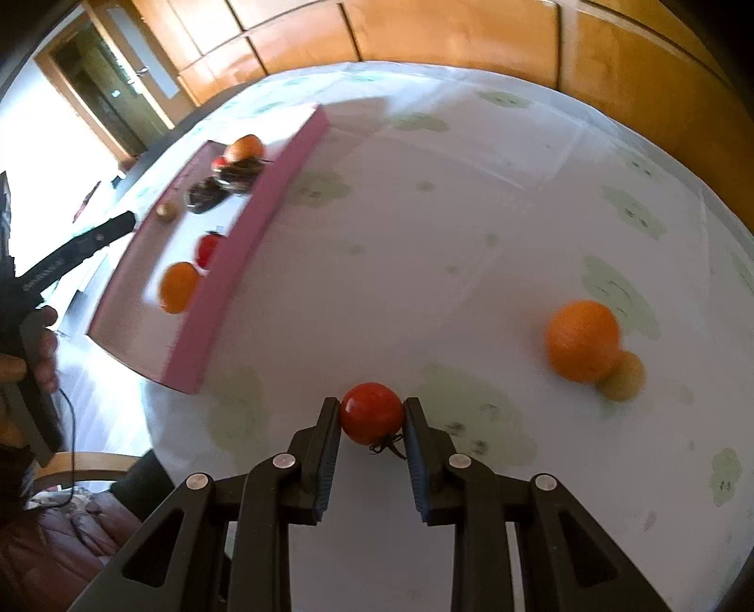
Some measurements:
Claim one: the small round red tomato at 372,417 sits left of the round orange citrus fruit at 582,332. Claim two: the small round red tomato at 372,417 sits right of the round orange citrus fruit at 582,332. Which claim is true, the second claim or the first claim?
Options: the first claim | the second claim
the first claim
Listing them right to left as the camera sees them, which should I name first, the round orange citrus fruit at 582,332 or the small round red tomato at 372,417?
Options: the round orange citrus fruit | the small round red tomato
the round orange citrus fruit
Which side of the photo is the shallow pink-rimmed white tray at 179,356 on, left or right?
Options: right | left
left
